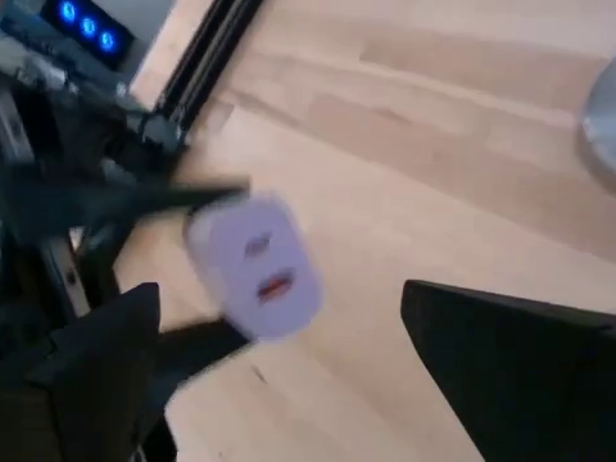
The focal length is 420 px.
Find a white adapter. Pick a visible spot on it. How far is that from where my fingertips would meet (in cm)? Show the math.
Where the fingertips would meet: pixel (288, 301), depth ≈ 10.9 cm
White adapter: pixel (244, 243), depth ≈ 13.0 cm
Forward = object depth - fingertip depth = 13.0 - 10.9 = 2.1 cm
Right of the fingertips ≈ -1.1 cm
Down from the fingertips ≈ -1.5 cm
Distance = sqrt(forward^2 + right^2 + down^2) = sqrt(2.1^2 + (-1.1)^2 + (-1.5)^2) = 2.8 cm
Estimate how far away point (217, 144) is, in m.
0.54
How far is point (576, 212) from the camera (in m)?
0.30
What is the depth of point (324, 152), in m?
0.45
